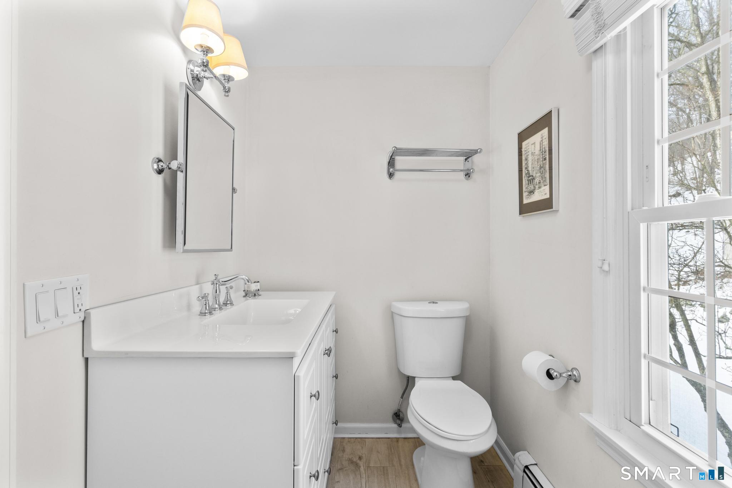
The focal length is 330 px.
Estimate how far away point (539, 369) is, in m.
1.20
